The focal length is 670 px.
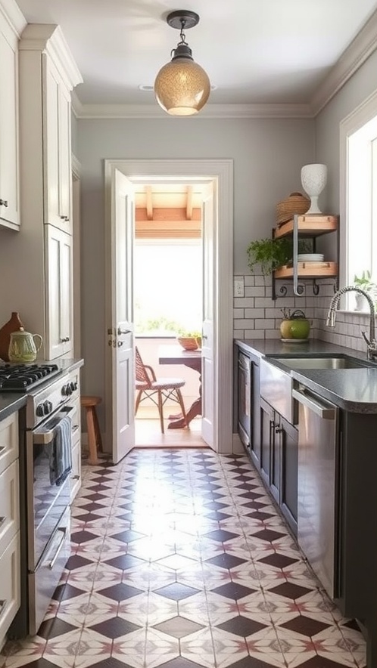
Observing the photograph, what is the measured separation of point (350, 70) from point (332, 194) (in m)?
0.82

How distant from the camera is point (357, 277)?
415 centimetres

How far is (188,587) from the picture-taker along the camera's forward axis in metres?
2.78

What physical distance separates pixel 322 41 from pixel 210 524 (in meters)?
2.78

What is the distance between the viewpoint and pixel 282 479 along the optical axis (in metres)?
3.33

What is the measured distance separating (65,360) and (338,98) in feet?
8.23

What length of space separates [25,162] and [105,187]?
1.66 metres

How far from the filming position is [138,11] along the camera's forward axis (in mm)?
3445

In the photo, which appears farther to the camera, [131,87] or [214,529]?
[131,87]

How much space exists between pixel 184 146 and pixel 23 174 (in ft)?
6.50

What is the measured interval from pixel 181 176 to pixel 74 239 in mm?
954

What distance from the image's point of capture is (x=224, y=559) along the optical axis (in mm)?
3081

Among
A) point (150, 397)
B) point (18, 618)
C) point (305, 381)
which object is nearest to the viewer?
point (18, 618)

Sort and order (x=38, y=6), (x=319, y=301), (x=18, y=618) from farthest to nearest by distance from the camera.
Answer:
(x=319, y=301)
(x=38, y=6)
(x=18, y=618)

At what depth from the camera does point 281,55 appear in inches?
160

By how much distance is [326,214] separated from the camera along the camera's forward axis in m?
4.64

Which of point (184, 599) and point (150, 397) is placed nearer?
point (184, 599)

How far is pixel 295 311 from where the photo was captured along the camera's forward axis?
4.94 m

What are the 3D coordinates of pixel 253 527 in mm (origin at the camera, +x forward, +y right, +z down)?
(3539, 347, 1029)

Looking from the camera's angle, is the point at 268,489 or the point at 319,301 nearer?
the point at 268,489

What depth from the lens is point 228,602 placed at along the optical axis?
2627 mm

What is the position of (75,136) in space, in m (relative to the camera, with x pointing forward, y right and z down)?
(5.06, -0.85, -1.49)

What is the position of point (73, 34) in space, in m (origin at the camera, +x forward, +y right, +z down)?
(3.73, -0.63, -1.66)
